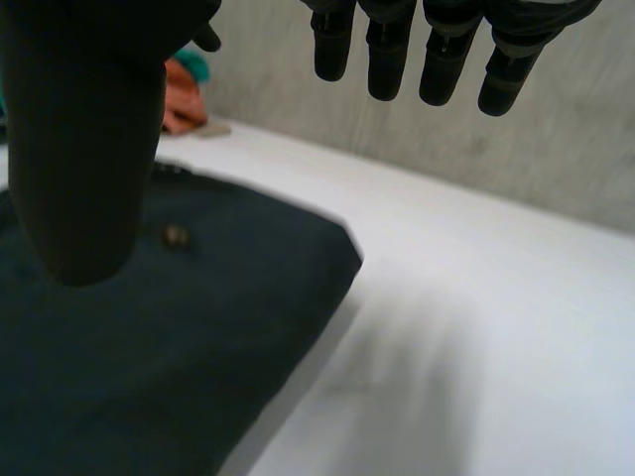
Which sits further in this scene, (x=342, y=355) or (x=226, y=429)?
(x=342, y=355)

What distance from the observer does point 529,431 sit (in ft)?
0.725

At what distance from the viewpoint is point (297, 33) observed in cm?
70.8

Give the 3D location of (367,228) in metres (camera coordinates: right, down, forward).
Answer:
(0.059, -0.007, 0.434)

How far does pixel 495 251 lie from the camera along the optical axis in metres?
0.433

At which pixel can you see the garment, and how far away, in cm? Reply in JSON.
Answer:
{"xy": [185, 94], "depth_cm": 65.8}

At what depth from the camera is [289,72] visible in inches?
29.22

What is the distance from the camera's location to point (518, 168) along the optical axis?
606 mm

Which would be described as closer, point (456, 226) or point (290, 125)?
point (456, 226)

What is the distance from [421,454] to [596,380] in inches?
6.17

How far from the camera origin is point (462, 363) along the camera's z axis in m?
0.264

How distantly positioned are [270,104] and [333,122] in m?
0.146

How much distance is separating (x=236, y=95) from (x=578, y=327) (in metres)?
0.728

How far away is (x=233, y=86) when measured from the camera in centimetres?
81.4

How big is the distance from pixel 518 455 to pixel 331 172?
469mm

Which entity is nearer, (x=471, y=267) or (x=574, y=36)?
(x=471, y=267)

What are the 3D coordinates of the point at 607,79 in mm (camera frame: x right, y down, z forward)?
(393, -208, 518)

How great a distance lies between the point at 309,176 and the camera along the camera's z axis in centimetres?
57.4
